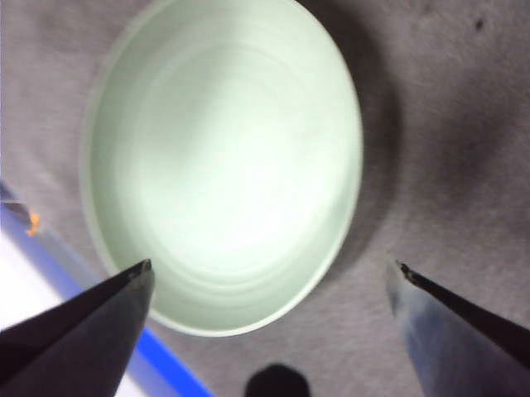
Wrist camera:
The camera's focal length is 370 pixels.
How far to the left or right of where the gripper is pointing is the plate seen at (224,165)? Left by 2.9 cm
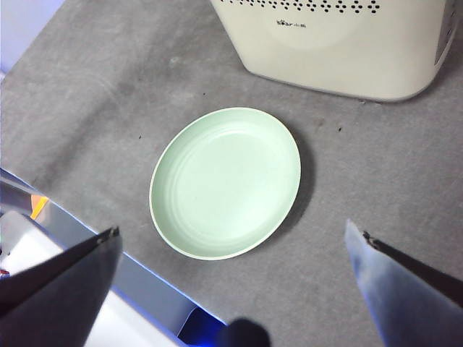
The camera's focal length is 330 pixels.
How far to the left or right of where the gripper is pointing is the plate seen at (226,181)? Left by 1.3 cm
